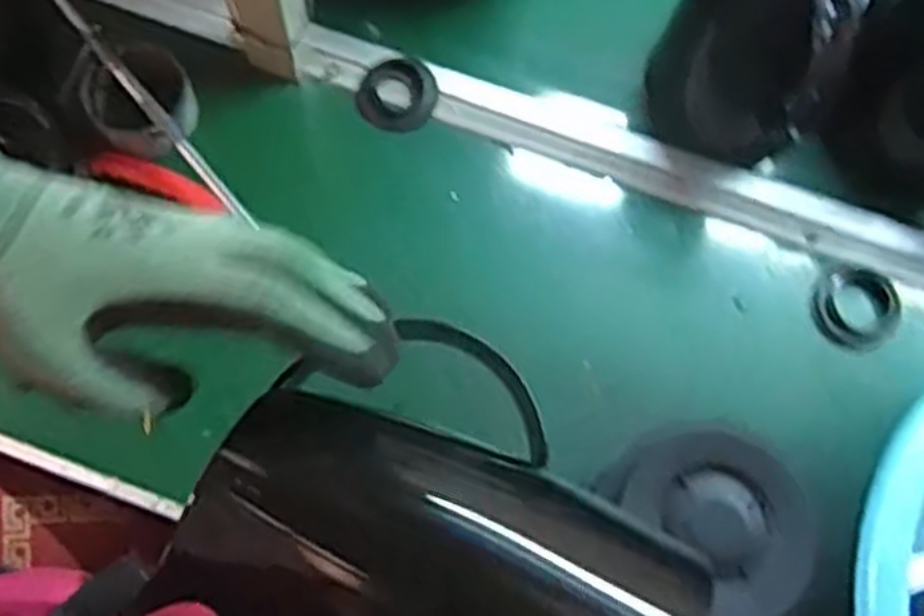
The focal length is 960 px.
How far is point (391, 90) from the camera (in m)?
0.729
